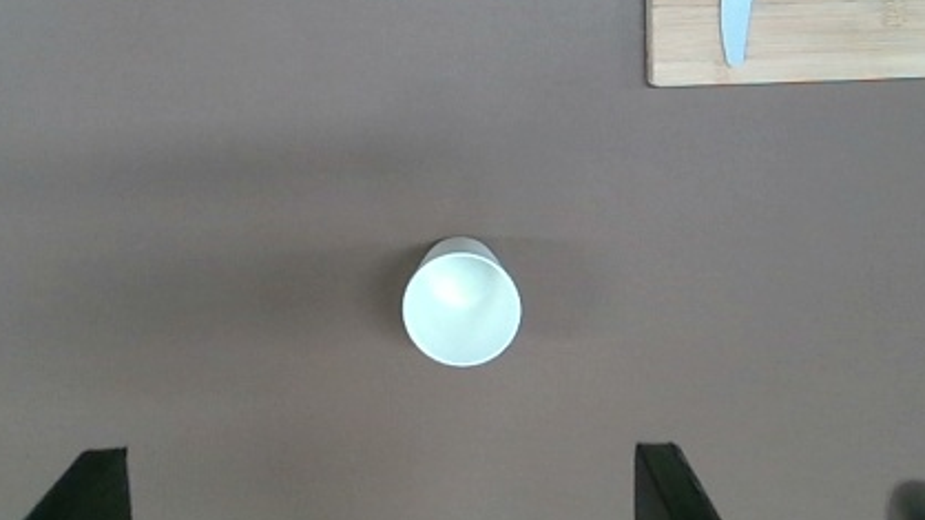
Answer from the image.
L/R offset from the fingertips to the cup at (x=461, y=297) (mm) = right by 30
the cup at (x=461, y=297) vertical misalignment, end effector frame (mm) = down by 89
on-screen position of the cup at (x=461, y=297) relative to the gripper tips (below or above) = above
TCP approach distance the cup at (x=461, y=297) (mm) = 407
